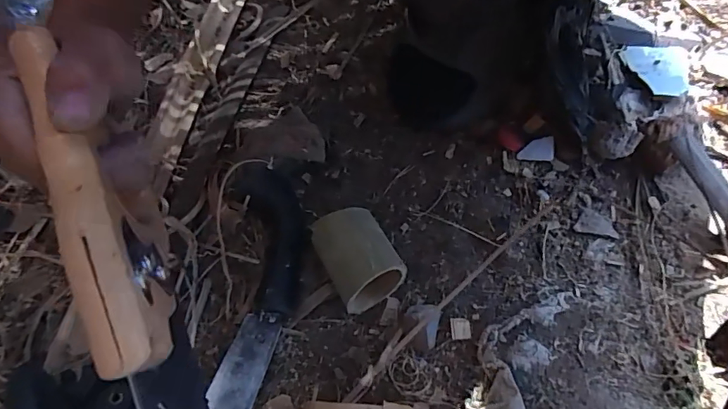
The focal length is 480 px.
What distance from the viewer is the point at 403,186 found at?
498 mm

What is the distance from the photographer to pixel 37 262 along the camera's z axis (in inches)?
17.97

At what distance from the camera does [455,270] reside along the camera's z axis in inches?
17.52

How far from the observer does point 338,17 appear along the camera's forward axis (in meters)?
0.621

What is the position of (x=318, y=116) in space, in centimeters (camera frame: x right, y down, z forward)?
(-5.1, -9.9, 53.5)

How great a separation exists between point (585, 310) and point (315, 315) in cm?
23.6

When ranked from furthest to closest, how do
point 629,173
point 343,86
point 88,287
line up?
1. point 343,86
2. point 629,173
3. point 88,287

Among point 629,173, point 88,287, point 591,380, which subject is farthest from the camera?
point 629,173

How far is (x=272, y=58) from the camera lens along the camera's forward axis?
1.922 ft

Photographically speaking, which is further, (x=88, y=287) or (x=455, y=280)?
(x=455, y=280)

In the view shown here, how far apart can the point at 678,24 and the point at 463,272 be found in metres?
0.401

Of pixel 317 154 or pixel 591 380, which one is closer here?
pixel 591 380

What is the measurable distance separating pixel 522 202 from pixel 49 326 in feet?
1.464

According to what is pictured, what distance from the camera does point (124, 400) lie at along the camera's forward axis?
377 mm

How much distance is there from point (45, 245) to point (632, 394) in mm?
544

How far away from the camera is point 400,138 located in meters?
0.530

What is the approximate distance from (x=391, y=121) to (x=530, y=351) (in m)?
0.283

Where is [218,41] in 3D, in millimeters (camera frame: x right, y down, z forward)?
(-180, -202, 590)

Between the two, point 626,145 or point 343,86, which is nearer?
point 626,145

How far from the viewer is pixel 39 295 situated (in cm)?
44.6

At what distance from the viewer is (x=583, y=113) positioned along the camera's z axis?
460 mm

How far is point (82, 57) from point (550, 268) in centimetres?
39.2

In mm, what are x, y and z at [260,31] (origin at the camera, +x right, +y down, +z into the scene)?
(-132, -220, 605)
